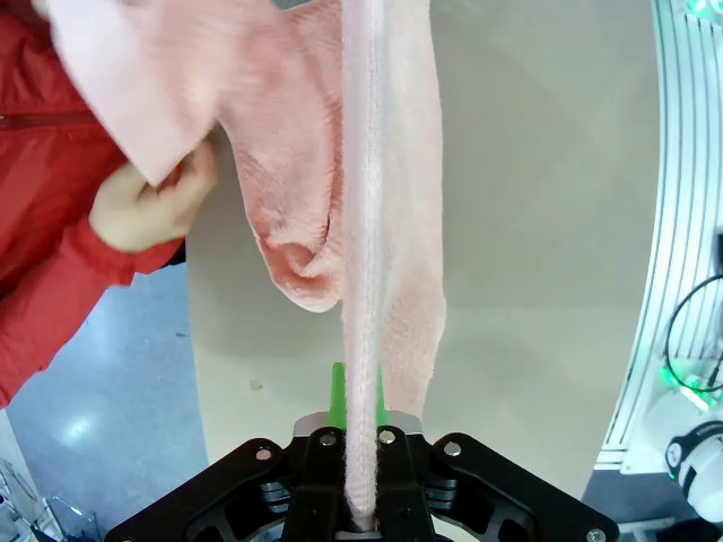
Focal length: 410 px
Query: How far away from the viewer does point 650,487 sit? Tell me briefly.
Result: Approximately 148.8 cm.
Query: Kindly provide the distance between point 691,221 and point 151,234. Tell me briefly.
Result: 75.0 cm or so.
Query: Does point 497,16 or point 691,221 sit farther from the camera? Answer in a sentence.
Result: Point 691,221 is the more distant one.
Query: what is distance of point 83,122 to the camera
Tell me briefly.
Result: Depth: 32.5 cm.
